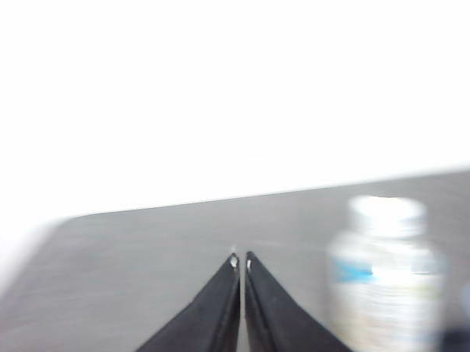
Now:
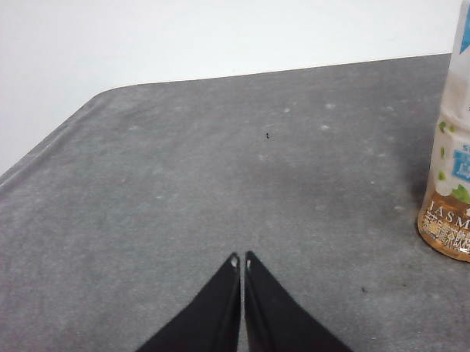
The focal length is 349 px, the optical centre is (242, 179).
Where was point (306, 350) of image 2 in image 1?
on the gripper
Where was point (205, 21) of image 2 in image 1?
[148, 162]
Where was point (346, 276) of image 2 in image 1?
out of view
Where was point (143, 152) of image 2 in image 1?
[90, 307]
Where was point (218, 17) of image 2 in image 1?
[159, 159]
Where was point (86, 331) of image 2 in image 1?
out of view
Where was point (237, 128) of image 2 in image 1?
[179, 271]
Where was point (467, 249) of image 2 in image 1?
out of view
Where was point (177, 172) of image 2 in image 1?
[123, 332]
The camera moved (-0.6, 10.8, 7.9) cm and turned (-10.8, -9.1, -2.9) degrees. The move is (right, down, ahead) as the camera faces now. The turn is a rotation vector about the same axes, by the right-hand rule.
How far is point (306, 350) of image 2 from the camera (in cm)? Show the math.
Same point in image 1: it moves with the camera, so can't triangulate
Estimated depth ~ 6.8 cm
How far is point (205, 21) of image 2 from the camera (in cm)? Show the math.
Same point in image 1: (148, 162)
Lens distortion: small
Without the rotation = (148, 162) rotated by (10.8, 9.1, 2.9) degrees = (206, 93)
Disparity in y = 93 - 21 = 72 px
Pixels from centre = 93 - 179 = -86 px
Depth = (focal length * move down - pixels from centre * move ahead) / disparity = (349 * 10.8 - (-86) * 7.9) / 72 = (3769.2 - (-679.4)) / 72 = 4448.6 / 72 = 61.8 cm
